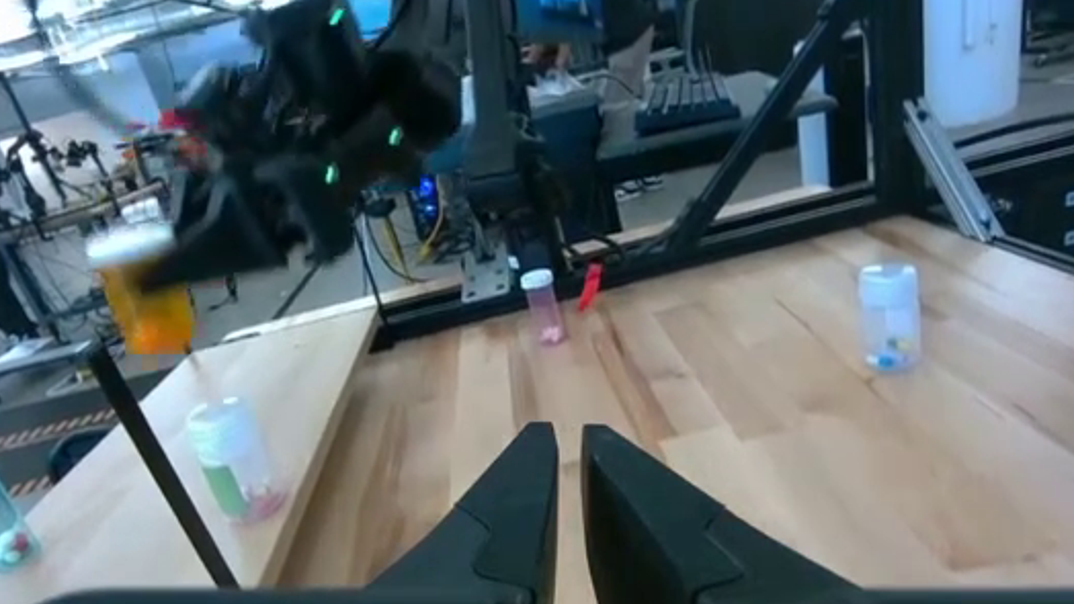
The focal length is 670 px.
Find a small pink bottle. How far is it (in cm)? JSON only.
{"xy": [535, 279], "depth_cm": 58.5}
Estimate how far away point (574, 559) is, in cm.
33.4
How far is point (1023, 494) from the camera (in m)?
0.300
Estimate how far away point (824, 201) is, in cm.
68.1
